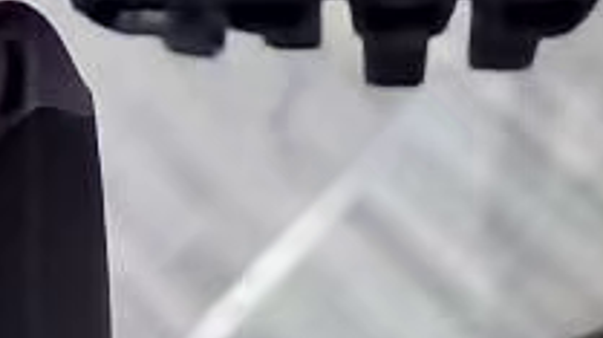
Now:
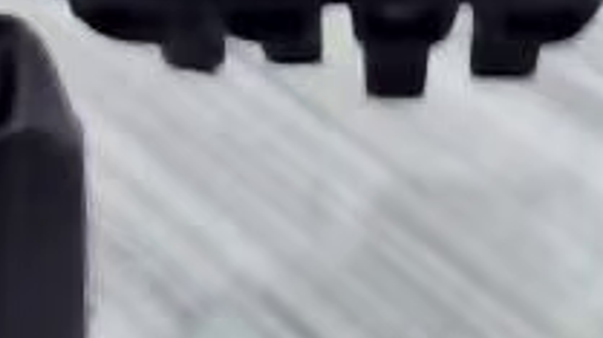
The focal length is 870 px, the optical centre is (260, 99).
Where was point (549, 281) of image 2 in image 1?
out of view
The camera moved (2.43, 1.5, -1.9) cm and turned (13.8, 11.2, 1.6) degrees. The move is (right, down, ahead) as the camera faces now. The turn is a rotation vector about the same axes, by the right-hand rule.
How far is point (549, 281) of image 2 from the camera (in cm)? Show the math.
Same point in image 1: out of view, so can't triangulate
Depth ~ 63.4 cm
